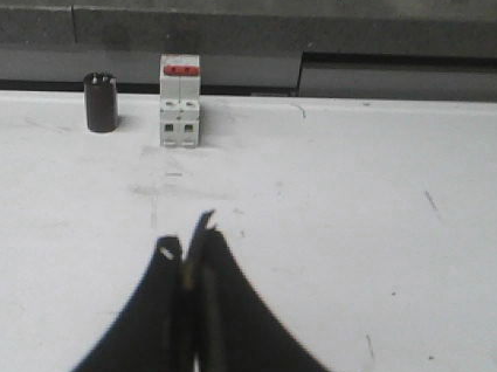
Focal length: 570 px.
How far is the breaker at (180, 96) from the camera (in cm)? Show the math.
True size ~ 8.1 cm
Endpoints: (180, 55), (180, 145)
Apparent size = 145 - 55 = 90 px
Depth = focal length * true size / apparent size = 570 * 8.1 / 90 = 51.3 cm
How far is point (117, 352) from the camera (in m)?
0.073
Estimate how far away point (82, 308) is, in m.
0.371
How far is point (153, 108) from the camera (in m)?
0.575
